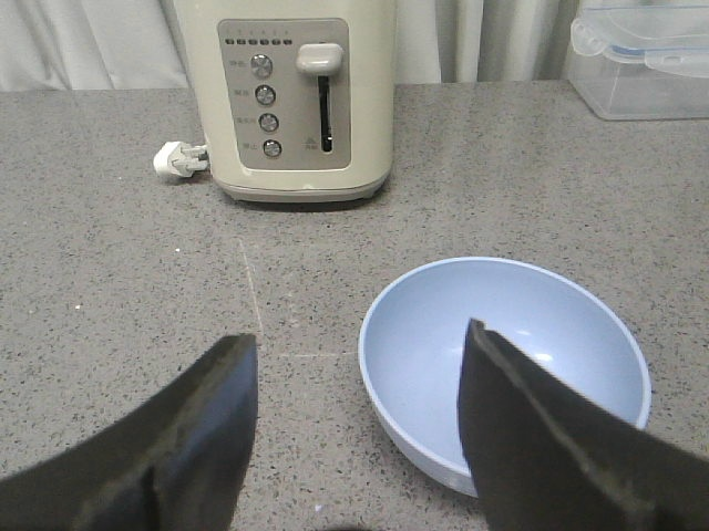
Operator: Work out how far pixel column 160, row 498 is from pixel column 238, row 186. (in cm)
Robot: Around 36.5 centimetres.
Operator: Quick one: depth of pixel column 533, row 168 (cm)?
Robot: Around 48.5 centimetres.
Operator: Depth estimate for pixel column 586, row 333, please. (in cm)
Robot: Around 28.8 centimetres.
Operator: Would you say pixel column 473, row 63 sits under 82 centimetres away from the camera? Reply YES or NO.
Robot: YES.
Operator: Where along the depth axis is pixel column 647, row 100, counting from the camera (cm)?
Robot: Around 53.3 centimetres.
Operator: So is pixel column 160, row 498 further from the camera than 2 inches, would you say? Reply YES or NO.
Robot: YES.
